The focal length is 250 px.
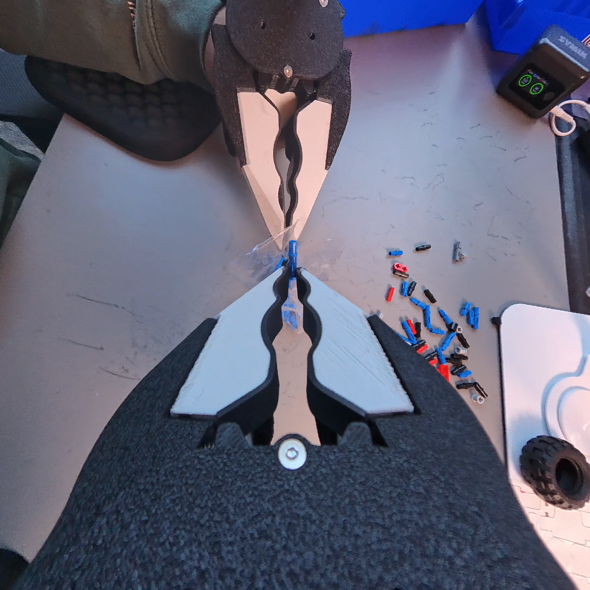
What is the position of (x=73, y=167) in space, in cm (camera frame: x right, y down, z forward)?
(-21.3, -12.3, 23.8)

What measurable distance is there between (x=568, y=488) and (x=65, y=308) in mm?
468

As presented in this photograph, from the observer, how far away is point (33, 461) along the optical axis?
0.188 metres

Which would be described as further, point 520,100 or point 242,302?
point 520,100

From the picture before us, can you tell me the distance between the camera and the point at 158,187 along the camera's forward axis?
0.808 feet

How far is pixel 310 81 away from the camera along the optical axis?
16.5cm

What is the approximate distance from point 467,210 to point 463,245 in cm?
4.7

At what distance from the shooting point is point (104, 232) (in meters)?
0.230

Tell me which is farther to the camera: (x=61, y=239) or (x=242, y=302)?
(x=61, y=239)

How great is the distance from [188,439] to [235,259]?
0.658ft

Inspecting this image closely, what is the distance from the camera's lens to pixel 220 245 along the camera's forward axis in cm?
24.4

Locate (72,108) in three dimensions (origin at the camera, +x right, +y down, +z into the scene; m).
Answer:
(-0.212, -0.178, 0.236)

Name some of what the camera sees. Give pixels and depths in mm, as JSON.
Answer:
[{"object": "bag", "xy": [260, 255], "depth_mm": 242}, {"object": "blue pin", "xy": [292, 252], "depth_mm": 150}]

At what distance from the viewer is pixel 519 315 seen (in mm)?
272

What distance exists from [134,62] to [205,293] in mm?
225

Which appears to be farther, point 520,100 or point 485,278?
point 520,100

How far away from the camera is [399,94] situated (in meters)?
0.318

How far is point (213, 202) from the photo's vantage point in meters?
0.252
